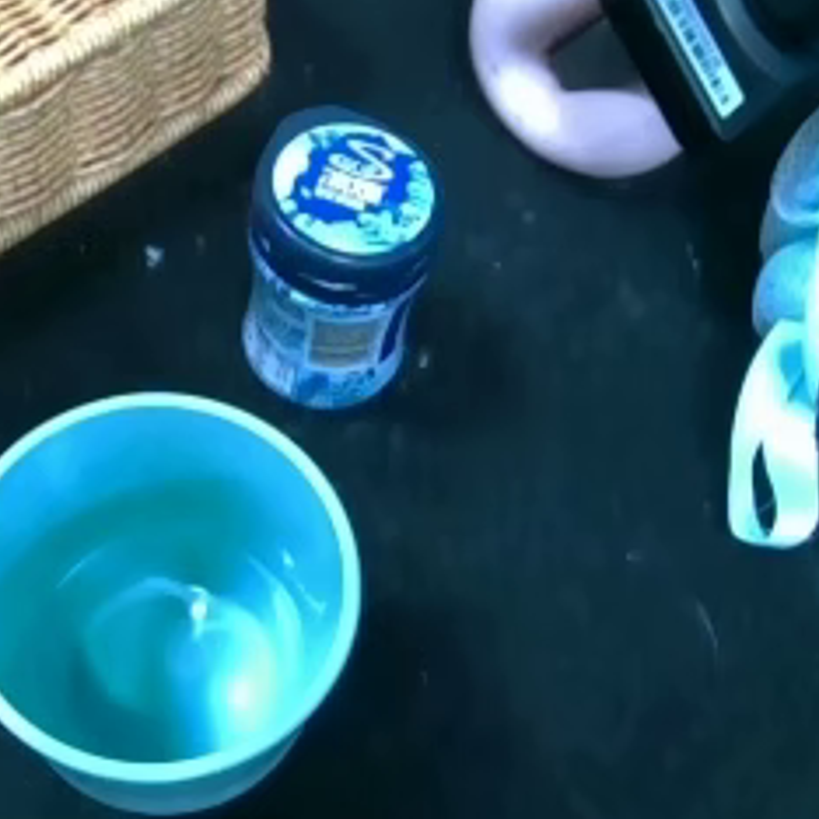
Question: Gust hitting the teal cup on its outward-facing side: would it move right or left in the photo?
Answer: right

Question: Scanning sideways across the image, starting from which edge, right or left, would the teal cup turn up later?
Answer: right

